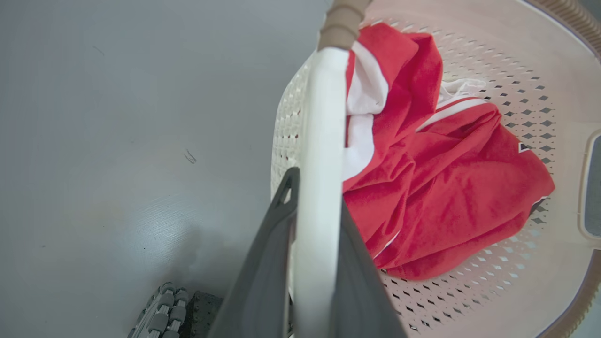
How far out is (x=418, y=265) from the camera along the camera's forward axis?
225 millimetres

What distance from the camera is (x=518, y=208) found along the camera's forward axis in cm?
20.5

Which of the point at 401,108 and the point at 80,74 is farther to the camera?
the point at 80,74

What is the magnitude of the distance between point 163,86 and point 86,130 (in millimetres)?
127

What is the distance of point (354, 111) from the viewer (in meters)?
0.141

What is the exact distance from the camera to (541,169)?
208mm

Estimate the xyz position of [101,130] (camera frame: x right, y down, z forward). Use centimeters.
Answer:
(-29.3, -4.5, 32.8)

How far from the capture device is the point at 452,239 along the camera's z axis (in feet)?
0.692

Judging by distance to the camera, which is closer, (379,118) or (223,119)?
(379,118)

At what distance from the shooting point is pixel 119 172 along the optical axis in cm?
34.8

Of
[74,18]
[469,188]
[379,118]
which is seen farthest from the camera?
[74,18]

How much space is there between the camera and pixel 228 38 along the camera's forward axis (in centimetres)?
36.6

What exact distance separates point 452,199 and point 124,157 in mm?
435

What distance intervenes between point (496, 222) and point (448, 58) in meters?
0.160

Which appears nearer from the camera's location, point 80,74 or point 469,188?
point 469,188

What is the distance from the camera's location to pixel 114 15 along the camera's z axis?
12.32 inches

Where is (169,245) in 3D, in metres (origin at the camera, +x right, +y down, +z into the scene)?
(-0.228, 0.147, 0.394)

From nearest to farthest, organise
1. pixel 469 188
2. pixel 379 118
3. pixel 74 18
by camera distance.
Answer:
1. pixel 379 118
2. pixel 469 188
3. pixel 74 18

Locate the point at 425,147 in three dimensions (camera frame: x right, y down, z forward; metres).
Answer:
(0.120, -0.013, 0.218)

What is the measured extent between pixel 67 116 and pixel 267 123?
0.289 m

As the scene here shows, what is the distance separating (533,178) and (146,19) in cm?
51.3

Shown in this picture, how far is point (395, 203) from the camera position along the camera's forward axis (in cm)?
17.3

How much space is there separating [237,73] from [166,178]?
207 millimetres
